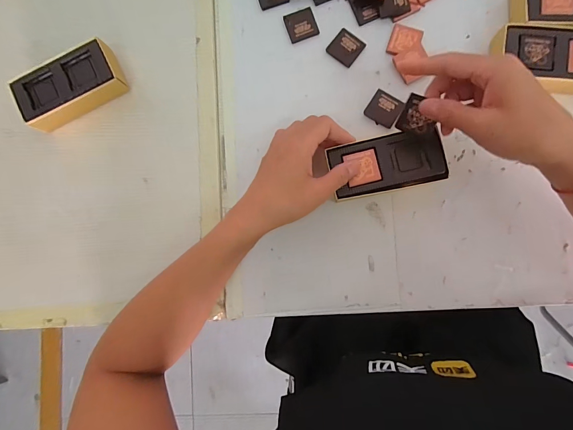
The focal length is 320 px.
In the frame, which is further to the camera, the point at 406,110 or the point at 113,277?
the point at 113,277

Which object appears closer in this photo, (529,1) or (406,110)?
(406,110)

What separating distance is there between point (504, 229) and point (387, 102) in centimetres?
18.8

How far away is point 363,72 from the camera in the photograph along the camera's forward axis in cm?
36.6

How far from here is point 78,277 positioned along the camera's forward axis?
1.326ft

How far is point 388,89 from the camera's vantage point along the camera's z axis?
36.0cm

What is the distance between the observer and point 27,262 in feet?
1.395

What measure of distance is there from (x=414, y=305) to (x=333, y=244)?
10.7 cm

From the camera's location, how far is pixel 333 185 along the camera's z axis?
30.4cm

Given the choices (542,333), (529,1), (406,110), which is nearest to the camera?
(406,110)

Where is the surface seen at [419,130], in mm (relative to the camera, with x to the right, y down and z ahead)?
(125, -79, 298)

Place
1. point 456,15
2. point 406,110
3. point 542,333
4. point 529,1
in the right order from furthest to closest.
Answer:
1. point 542,333
2. point 456,15
3. point 529,1
4. point 406,110

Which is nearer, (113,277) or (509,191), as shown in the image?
(509,191)

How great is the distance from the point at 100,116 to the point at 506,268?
48.9 cm

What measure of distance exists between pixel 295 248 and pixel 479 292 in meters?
0.201

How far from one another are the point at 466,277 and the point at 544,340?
1.009m

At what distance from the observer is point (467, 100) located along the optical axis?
289 millimetres

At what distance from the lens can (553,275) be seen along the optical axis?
1.084 feet

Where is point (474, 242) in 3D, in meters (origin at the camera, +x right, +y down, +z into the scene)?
(0.203, 0.029, 0.342)

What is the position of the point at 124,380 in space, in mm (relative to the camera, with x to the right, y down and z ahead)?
(-146, 150, 301)

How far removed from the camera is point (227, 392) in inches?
45.92

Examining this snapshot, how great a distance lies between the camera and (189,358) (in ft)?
3.749

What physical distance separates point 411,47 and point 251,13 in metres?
0.191
